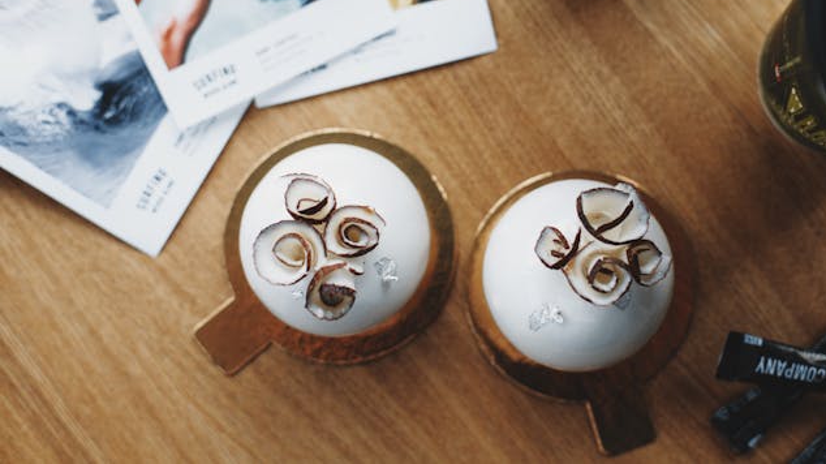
<question>Quick check: the white dessert located at (579, 279) wider than 10 centimetres?</question>
<answer>no</answer>
<question>check: width of the coconut shaving garnish located at (319, 246) < 6 centimetres?</question>
<answer>yes</answer>
<question>Estimate how far from the lens the white dessert located at (579, 279) is. Reply in plain English.</question>
<answer>It's about 31.2 centimetres away.</answer>
